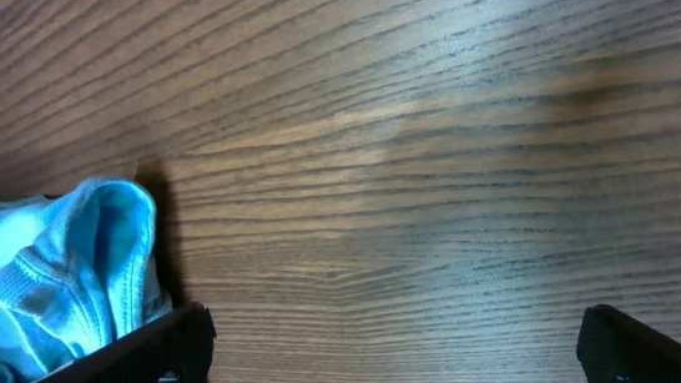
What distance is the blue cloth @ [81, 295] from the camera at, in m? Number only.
0.188

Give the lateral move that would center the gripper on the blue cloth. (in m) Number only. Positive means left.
0.148

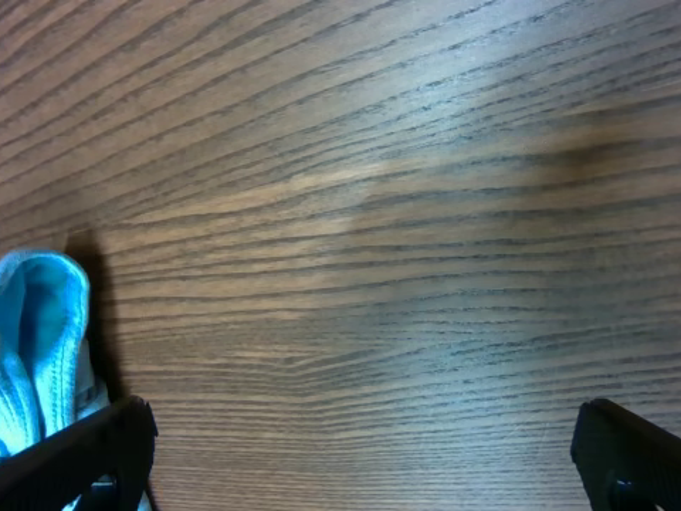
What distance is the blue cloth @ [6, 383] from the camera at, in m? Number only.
0.183

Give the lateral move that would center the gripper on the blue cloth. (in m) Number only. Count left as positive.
0.144

